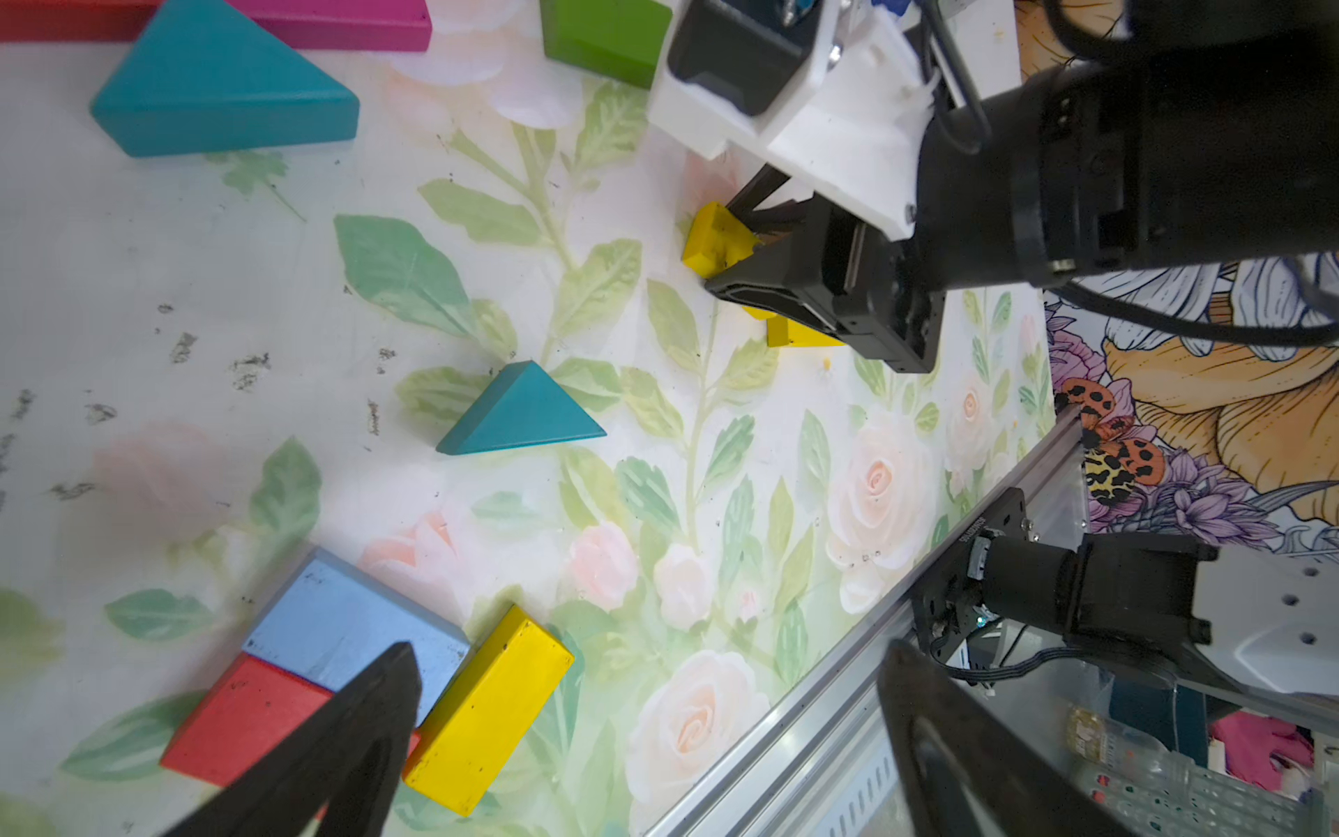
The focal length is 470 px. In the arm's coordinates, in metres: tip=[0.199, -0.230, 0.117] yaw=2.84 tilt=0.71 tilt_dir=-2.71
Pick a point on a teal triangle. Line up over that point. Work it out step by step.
Teal triangle: at (523, 413)
Spot straight below the gripper: (504, 533)
Offset right in the image: about -0.001 m
Offset up in the image: about 0.046 m
Image right, in the arm's axes = (cos(yaw), sin(yaw)) = (cos(2.84), sin(2.84)) = (-0.955, 0.297)
Image up, in the arm's axes = (-sin(yaw), cos(yaw)) = (-0.297, -0.955)
Move = offset right * image right + offset up * image up = -0.001 * (-0.955, 0.297) + 0.046 * (-0.297, -0.955) = (-0.013, -0.044) m
Goal = tip + move = (0.199, -0.230) + (-0.013, -0.044) = (0.186, -0.274) m
Distance to move = sqrt((-0.013)^2 + (-0.044)^2) = 0.046 m
Lined up before moving (within 0.02 m)? 0.046 >= 0.02, so no
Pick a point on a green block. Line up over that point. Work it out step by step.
Green block: at (607, 36)
Spot straight below the gripper: (504, 533)
Offset right in the image: about 0.043 m
Offset up in the image: about 0.197 m
Image right, in the arm's axes = (cos(yaw), sin(yaw)) = (cos(2.84), sin(2.84)) = (-0.955, 0.297)
Image up, in the arm's axes = (-sin(yaw), cos(yaw)) = (-0.297, -0.955)
Move = offset right * image right + offset up * image up = 0.043 * (-0.955, 0.297) + 0.197 * (-0.297, -0.955) = (-0.100, -0.175) m
Goal = tip + move = (0.199, -0.230) + (-0.100, -0.175) = (0.099, -0.405) m
Distance to move = sqrt((-0.100)^2 + (-0.175)^2) = 0.202 m
Lined up before moving (within 0.02 m)? 0.202 >= 0.02, so no
